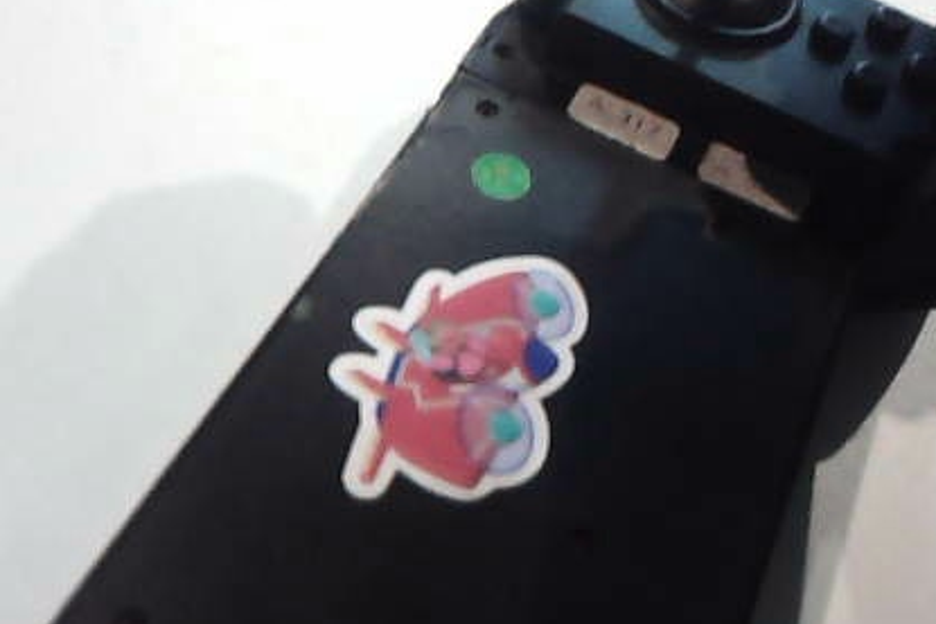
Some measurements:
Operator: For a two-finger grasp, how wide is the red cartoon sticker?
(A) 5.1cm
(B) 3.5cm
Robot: (B)
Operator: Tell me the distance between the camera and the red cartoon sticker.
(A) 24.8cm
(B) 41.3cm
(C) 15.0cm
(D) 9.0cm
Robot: (C)
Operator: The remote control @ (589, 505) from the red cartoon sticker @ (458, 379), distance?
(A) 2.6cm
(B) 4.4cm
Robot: (A)
